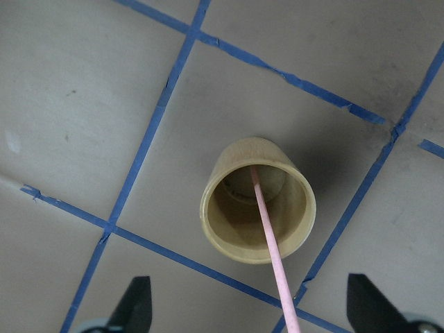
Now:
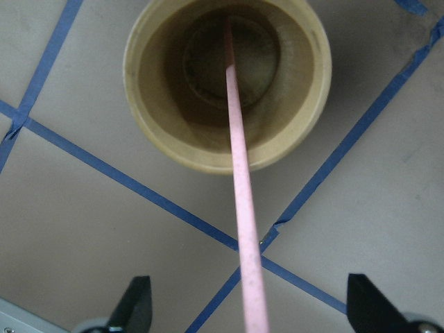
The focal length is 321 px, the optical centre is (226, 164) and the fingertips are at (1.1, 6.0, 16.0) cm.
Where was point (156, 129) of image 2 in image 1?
[219, 241]
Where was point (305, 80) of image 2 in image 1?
[303, 199]
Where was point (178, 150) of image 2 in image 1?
[233, 252]
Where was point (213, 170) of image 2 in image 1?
[257, 262]
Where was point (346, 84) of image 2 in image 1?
[338, 173]
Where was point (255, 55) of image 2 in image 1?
[270, 169]
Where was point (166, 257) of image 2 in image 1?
[222, 317]
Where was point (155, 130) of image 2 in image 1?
[219, 242]
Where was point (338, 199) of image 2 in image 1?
[348, 257]
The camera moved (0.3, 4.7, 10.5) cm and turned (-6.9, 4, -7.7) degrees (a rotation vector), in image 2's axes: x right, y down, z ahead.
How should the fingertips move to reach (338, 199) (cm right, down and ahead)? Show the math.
In image 1: (348, 257)
Lens distortion: small
Without the rotation = (348, 257) rotated by (6.9, -4, 7.7) degrees = (310, 228)
Disparity in y = 228 - 199 = 29 px
Pixels from centre = 228 - 164 = 64 px
Depth = (focal length · move down - pixels from centre · move ahead) / disparity = (321 · 4.7 - 64 · 10.5) / 29 = (1508.7 - 672) / 29 = 836.7 / 29 = 28.9 cm
Right of the camera = (x - centre x) · depth / focal length = (338 - 226) · 28.9 / 321 = 10.1 cm
Down from the camera = (y - centre y) · depth / focal length = (199 - 164) · 28.9 / 321 = 3.2 cm
From the fingertips = (right, down, depth) - fingertips = (10.1, 3.2, 28.9) - (1.1, 6.0, 16.0) = (9.0, -2.8, 12.9) cm
If I closed now, would that point be between the fingertips? no
